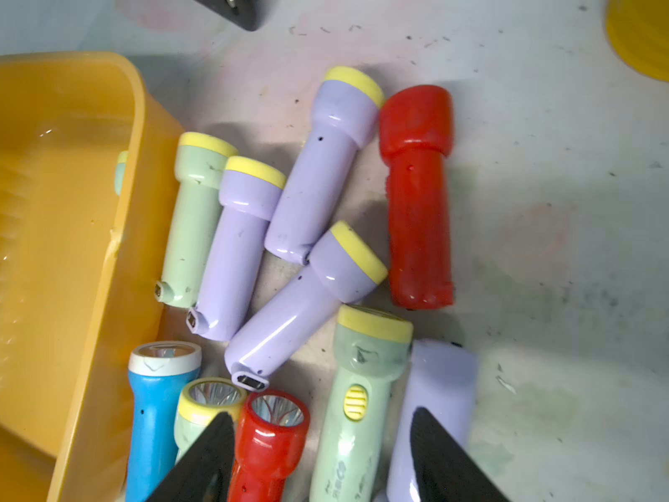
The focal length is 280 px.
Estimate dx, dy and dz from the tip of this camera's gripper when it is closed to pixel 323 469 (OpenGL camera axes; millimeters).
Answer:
(0, -65, -66)

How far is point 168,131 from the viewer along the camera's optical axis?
205 millimetres

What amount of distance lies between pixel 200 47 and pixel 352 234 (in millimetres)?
252

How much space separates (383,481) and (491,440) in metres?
0.071

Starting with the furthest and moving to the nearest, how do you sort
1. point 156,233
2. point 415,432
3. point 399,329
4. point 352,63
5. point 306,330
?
point 352,63
point 156,233
point 306,330
point 399,329
point 415,432

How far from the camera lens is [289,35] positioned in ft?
0.834

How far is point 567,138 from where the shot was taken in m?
0.196

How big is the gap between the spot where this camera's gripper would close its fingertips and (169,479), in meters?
0.045

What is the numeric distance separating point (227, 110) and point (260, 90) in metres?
0.035

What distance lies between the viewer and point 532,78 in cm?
20.6

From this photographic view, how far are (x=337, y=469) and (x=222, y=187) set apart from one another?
0.181 m

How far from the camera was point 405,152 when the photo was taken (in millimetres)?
177

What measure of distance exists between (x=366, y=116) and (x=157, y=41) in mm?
261

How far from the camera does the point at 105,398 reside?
0.578 ft

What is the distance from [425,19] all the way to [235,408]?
301 mm

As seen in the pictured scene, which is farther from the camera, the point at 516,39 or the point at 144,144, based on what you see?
the point at 516,39

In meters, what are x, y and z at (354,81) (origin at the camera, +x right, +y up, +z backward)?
(0.012, 0.100, -0.184)

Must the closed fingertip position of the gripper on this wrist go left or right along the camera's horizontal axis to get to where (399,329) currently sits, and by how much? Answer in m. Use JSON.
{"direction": "right", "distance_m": 0.042}

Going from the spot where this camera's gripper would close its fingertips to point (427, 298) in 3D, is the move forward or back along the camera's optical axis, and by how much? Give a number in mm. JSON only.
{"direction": "forward", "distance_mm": 73}

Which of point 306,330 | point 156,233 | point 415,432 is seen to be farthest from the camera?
point 156,233

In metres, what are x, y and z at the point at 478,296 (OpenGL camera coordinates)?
(0.093, -0.028, -0.191)

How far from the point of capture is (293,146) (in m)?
0.236

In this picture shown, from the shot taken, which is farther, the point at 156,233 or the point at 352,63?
the point at 352,63

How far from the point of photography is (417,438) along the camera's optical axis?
8.7cm

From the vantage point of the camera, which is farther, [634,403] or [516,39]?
[516,39]

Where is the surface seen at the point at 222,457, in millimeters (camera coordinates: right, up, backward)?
(-33, -57, -80)

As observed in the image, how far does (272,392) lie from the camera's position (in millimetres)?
195
